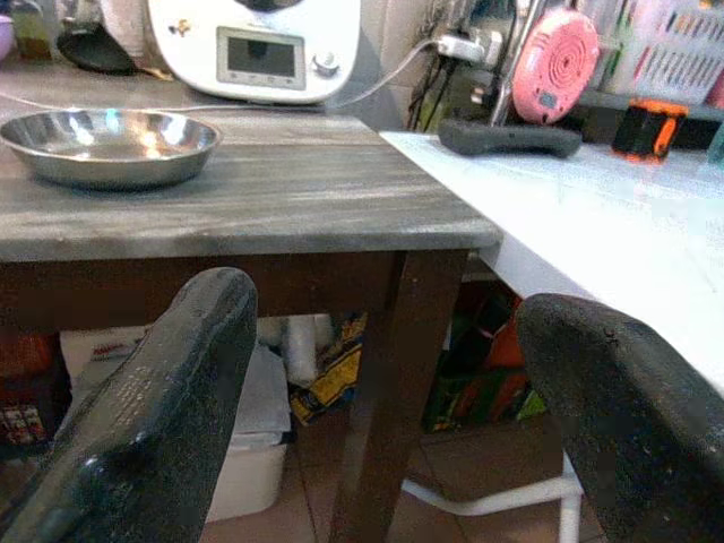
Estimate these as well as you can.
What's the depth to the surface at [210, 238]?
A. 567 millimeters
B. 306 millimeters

B

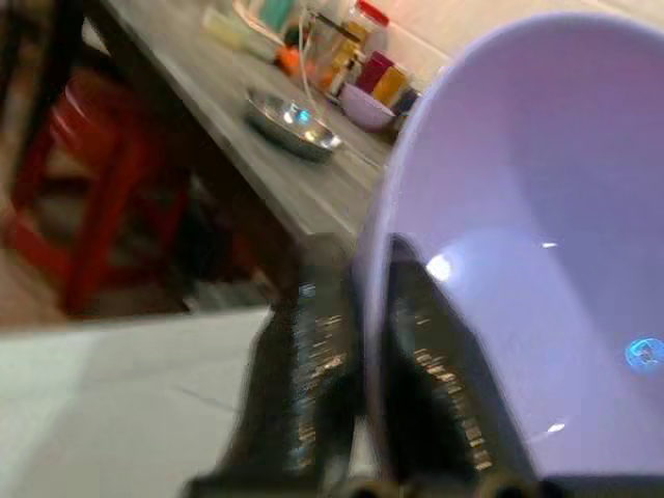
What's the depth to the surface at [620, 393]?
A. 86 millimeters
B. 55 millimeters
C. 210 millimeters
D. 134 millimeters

D

